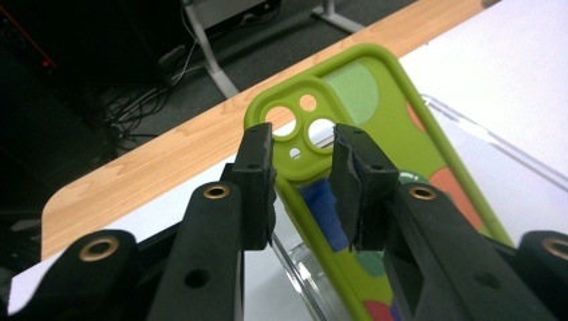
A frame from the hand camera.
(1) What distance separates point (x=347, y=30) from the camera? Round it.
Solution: The depth of point (x=347, y=30) is 156 centimeters.
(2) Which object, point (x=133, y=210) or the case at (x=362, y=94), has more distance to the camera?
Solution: Of the pair point (x=133, y=210) and the case at (x=362, y=94), the one farther out is point (x=133, y=210).
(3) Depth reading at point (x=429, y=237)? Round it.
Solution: Seen from the camera, point (x=429, y=237) lies at a depth of 6 centimeters.
